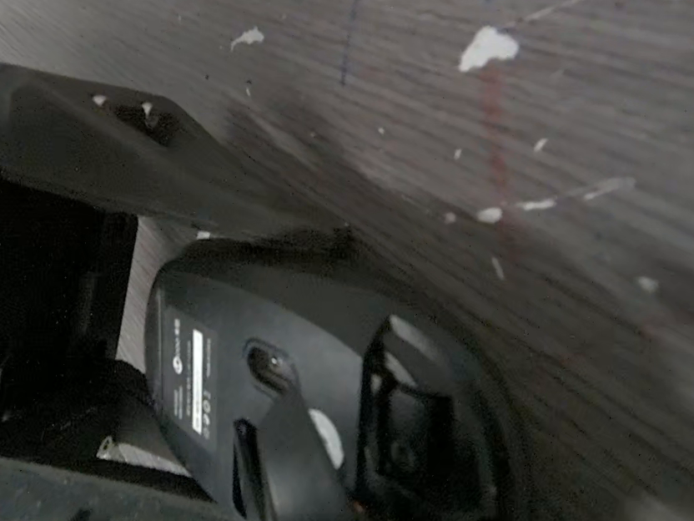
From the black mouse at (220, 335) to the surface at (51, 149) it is 2.1 in.
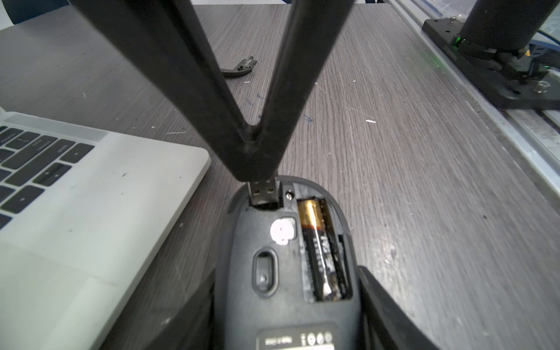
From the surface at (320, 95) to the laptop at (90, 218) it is 7.8 in.
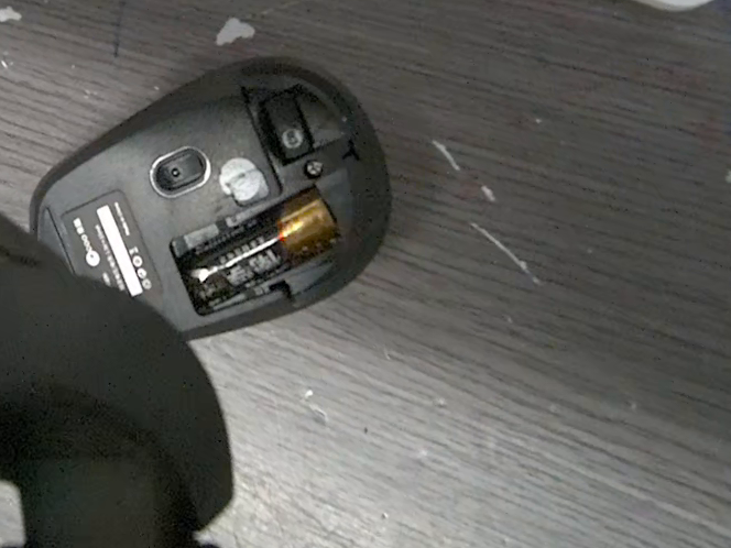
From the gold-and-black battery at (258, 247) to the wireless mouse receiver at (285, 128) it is 1.1 in.
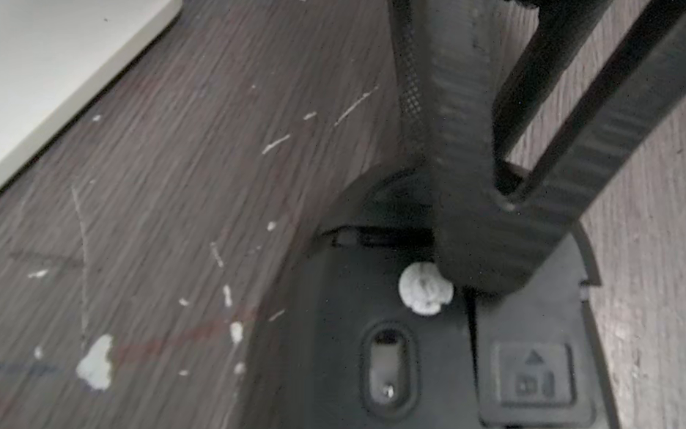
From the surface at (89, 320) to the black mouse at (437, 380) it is 3.3 in.
